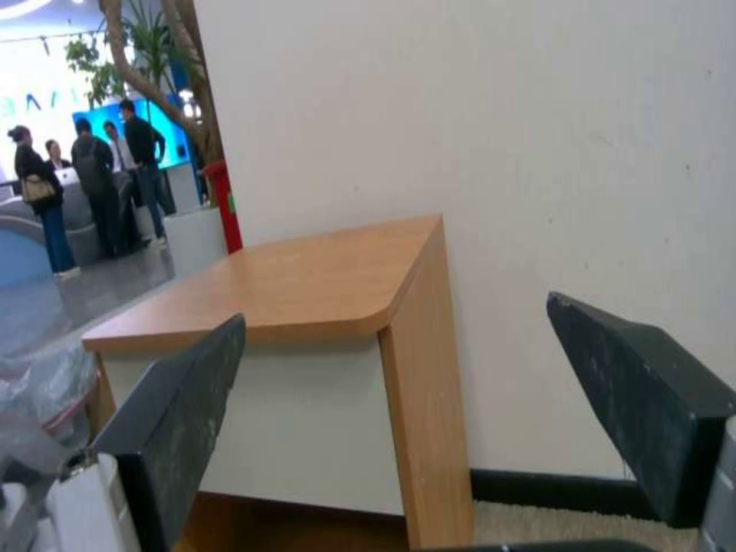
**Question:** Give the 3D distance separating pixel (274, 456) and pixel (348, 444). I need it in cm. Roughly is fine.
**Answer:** 10 cm.

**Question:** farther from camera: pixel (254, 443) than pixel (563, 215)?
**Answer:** No.

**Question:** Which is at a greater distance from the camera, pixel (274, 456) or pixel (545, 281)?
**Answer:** Pixel (545, 281).

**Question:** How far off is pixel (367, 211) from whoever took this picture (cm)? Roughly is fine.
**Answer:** 71 cm.

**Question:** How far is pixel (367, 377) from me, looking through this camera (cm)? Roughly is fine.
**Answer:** 37 cm.

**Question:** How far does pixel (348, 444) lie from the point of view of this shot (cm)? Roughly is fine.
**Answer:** 40 cm.

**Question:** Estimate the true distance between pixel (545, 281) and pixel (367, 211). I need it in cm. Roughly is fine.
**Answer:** 33 cm.

